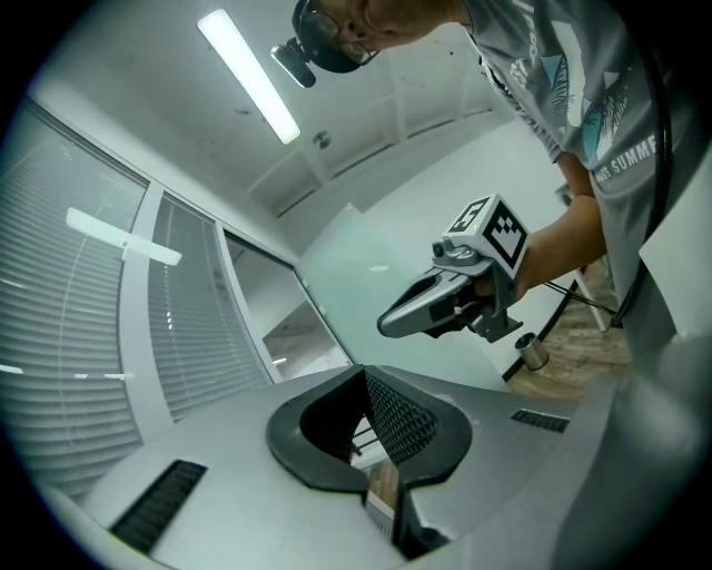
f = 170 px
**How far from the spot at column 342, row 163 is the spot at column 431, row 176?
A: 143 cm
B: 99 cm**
A

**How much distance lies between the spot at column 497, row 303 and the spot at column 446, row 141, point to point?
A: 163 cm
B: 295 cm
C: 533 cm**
B

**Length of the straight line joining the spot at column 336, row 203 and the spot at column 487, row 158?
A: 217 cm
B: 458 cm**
A

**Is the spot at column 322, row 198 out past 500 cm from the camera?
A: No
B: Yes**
A

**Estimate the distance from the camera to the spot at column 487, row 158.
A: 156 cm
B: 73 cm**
A

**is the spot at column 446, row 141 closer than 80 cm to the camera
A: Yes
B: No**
B

